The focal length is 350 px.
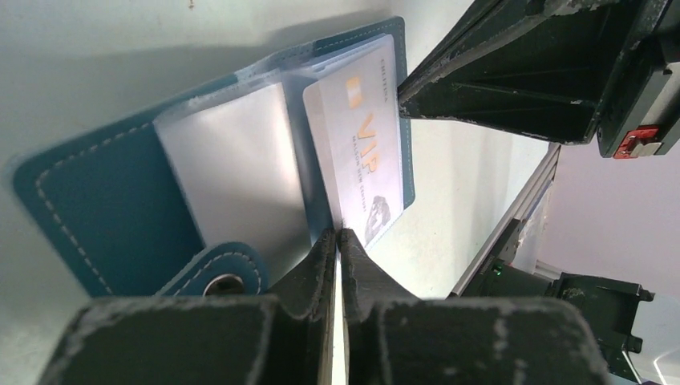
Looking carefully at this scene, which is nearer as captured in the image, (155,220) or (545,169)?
(155,220)

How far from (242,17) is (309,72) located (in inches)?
1.06

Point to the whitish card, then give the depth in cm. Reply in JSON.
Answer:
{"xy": [362, 153], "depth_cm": 15.0}

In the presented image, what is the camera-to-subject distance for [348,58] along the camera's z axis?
0.131 m

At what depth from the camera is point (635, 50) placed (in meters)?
0.098

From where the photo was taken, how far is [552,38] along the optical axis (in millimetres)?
115

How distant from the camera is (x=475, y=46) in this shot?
0.120 meters

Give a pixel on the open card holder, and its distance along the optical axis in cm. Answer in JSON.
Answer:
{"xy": [96, 208], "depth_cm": 9.0}

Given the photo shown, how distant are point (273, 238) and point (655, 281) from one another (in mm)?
742

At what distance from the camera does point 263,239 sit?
12.8 cm

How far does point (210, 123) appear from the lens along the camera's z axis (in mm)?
101

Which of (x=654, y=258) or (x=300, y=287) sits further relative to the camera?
(x=654, y=258)

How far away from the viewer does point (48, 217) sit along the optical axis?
3.26 inches

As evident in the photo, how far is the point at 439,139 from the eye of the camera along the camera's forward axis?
0.234 m

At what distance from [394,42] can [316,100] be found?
0.218 ft

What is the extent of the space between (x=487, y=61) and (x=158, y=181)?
0.399 feet

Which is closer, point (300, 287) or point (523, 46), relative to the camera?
point (300, 287)

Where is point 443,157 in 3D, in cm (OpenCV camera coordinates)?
(7.3, -2.6, 24.7)

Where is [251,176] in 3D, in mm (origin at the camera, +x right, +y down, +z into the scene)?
(-30, -6, 116)
